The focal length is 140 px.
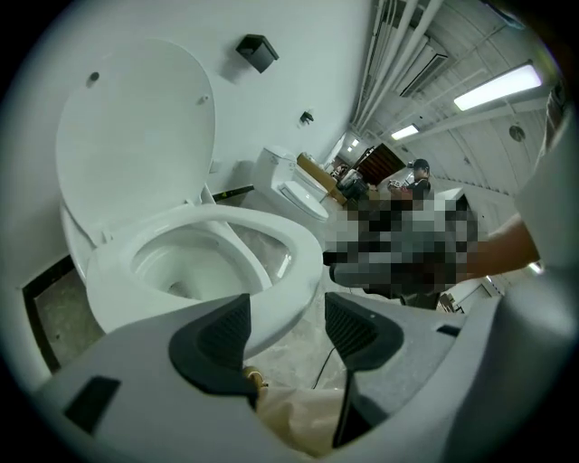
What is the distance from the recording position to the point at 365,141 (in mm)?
4401

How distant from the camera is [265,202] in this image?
1.097 m

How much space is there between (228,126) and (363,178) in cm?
571.3

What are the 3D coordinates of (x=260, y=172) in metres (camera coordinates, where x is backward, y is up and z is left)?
(-0.964, 0.429, 0.218)

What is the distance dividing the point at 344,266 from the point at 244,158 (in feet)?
3.825

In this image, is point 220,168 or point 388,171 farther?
point 388,171

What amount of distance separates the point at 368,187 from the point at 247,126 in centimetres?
460.0

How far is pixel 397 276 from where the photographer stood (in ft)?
0.315

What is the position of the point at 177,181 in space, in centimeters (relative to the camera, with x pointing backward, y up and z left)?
(-29.4, 12.9, 29.7)

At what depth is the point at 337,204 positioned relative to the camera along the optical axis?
4.141 meters

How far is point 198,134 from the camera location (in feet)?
0.883

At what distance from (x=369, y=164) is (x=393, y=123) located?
2224 mm

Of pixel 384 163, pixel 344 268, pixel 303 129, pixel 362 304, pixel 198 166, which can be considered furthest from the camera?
pixel 384 163

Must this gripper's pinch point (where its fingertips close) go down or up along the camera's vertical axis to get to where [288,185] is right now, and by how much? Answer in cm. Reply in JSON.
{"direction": "up", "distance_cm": 37.5}

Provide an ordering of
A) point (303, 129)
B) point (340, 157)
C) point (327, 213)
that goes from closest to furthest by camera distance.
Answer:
1. point (327, 213)
2. point (303, 129)
3. point (340, 157)

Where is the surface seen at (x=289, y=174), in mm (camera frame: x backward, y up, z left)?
(-1177, 491, 3)

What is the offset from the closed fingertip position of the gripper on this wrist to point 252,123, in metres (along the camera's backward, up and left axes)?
(-0.684, 0.794, 0.261)

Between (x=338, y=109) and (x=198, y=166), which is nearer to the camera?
(x=198, y=166)

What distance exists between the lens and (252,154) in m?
1.075

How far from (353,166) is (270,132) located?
5374 millimetres

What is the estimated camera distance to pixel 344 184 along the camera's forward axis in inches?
191.38

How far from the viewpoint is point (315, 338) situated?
70.3 cm

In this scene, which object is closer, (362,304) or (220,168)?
(362,304)

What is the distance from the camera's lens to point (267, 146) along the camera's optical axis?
90.9 cm

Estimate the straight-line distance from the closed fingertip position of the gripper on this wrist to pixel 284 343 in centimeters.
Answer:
74.5

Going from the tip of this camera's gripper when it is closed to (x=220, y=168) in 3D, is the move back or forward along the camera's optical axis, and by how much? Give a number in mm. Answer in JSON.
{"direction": "forward", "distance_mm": 747}

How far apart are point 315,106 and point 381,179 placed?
4868 mm
